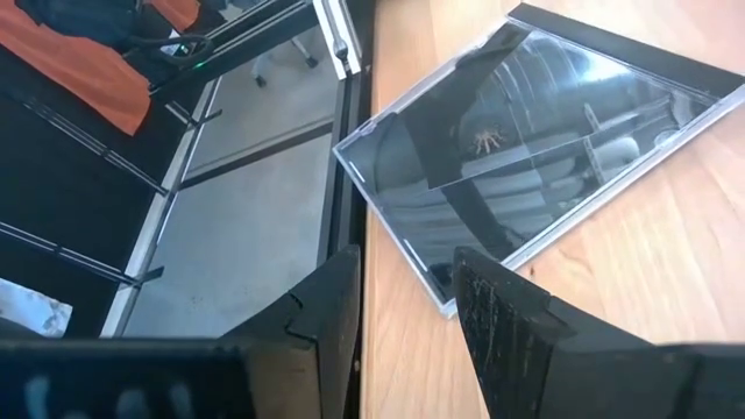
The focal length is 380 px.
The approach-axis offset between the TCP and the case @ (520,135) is 0.093 meters.
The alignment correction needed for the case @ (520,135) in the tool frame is 0.064 meters right and 0.025 meters up.
